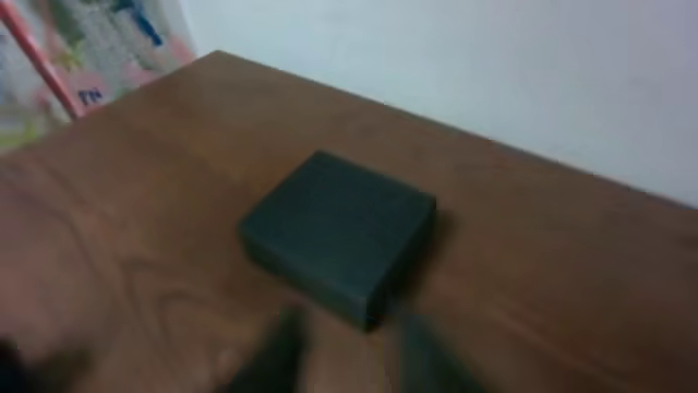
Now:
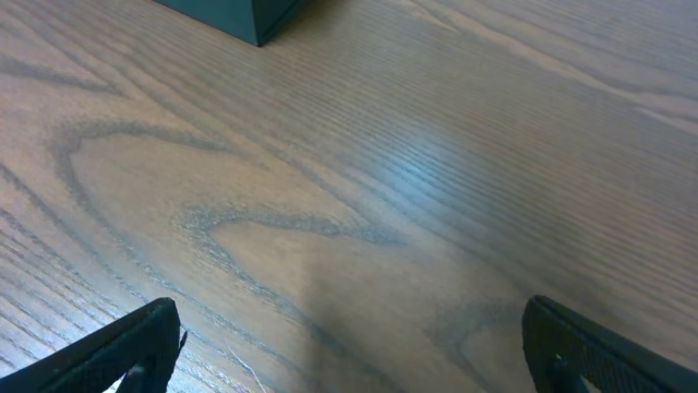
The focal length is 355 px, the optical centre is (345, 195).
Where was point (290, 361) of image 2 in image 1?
out of view
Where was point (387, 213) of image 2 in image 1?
out of view
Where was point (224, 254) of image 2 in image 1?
out of view
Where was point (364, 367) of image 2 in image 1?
out of view
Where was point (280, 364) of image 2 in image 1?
out of view
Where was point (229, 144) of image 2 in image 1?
out of view
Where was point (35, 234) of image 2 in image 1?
out of view
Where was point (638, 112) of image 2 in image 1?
out of view
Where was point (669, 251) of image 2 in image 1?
out of view
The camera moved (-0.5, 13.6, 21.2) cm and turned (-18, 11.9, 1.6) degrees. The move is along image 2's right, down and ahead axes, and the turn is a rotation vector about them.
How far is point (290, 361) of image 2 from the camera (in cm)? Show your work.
Match in image 1: out of view, so can't triangulate
Estimated depth ≈ 16.2 cm
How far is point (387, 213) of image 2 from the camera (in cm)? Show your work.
Match in image 1: out of view, so can't triangulate
Estimated depth ≈ 20.0 cm
